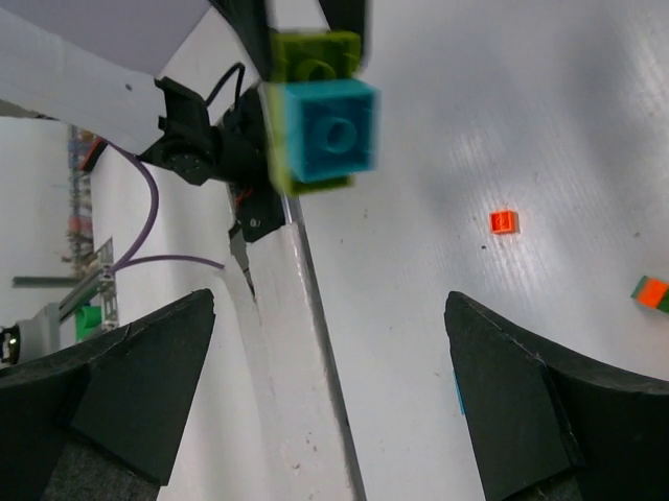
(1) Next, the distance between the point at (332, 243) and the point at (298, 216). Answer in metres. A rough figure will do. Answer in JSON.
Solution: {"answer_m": 0.06}
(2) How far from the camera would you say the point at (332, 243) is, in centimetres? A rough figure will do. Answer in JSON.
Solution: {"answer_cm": 44}
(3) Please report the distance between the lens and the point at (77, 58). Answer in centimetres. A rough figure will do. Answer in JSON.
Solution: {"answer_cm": 34}
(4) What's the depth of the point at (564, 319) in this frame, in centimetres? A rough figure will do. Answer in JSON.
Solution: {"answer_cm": 29}
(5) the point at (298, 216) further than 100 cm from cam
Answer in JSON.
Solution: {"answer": false}
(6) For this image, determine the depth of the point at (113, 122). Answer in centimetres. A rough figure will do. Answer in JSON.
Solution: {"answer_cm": 38}
